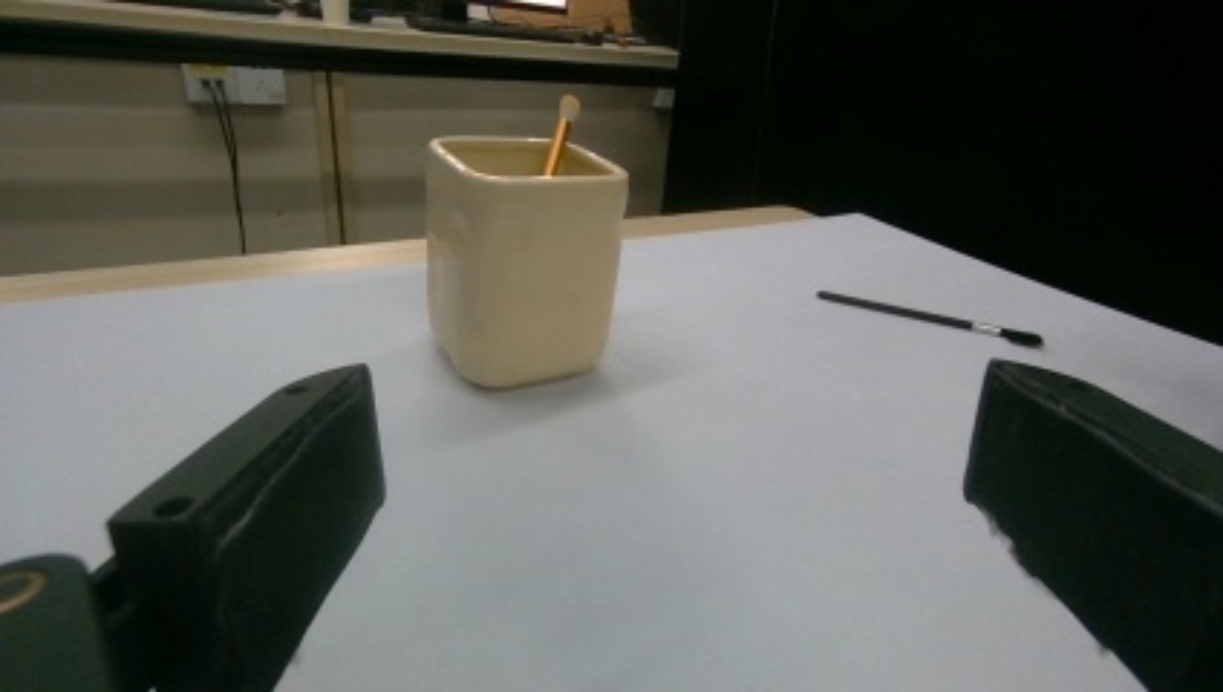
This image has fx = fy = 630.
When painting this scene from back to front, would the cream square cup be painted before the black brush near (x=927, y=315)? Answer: no
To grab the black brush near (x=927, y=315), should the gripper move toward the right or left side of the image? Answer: right
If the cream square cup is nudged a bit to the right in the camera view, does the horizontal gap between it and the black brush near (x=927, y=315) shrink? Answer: yes
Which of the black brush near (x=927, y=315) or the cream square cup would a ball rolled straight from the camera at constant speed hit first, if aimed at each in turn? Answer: the cream square cup
